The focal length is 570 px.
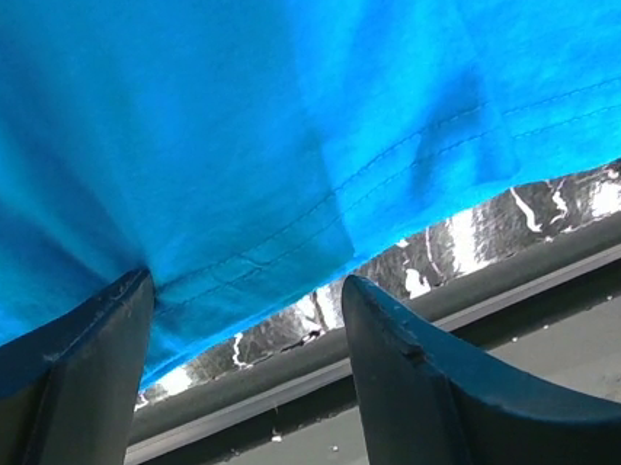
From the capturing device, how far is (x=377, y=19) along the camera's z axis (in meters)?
0.12

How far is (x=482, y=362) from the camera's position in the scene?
3.67 inches

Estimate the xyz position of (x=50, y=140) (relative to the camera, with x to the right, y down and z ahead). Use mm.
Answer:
(-56, -20, 116)

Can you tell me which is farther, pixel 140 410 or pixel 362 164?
pixel 140 410

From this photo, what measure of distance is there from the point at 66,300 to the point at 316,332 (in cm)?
7.9

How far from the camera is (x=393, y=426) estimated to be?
10.5cm

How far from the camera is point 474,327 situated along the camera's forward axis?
22.2 centimetres

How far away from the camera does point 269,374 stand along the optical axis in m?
0.20

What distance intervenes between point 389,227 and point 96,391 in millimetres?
82

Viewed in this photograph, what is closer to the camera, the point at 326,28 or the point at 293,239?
the point at 326,28

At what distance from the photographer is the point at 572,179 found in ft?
0.59

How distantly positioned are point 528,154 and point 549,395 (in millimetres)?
82

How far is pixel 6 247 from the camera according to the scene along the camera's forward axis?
0.12 metres

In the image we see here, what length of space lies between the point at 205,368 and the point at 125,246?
5.6cm

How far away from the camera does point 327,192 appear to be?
0.14 meters

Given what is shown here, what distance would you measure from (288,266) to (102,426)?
6.0cm

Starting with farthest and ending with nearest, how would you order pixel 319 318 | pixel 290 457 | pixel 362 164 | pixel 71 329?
1. pixel 290 457
2. pixel 319 318
3. pixel 362 164
4. pixel 71 329

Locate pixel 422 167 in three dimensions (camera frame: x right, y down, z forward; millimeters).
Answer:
(27, -16, 142)

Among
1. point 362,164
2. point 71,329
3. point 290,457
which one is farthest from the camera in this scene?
point 290,457

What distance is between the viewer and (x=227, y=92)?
0.12 m

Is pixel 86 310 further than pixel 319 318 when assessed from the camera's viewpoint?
No

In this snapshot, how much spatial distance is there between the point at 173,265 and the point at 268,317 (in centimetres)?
4.1

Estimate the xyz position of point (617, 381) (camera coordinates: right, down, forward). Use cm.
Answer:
(13.3, 6.5, 26.2)
